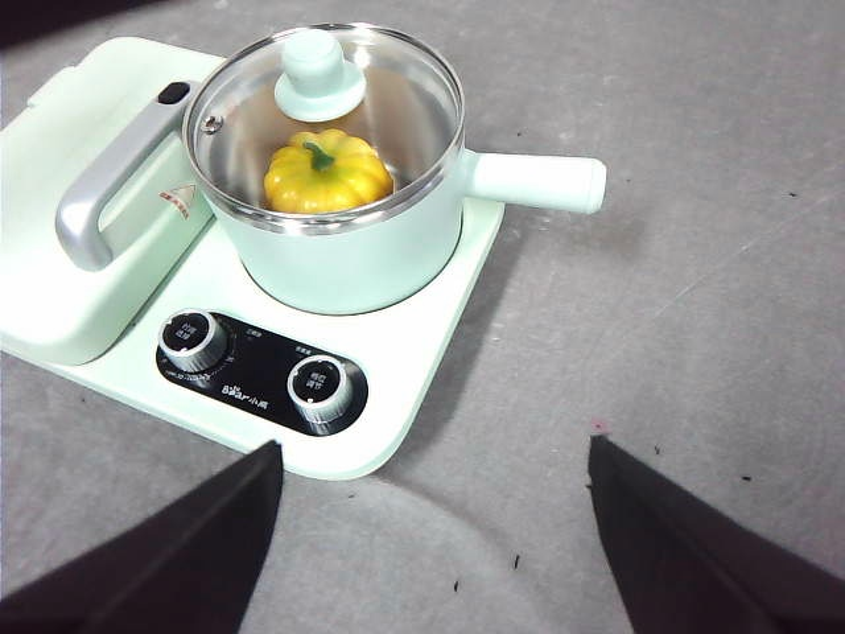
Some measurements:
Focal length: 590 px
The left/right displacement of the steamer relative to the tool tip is 4.1 cm to the left.
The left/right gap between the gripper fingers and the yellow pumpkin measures 6.5 cm to the left.
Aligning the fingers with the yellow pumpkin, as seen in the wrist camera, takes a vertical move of 2.1 cm up.
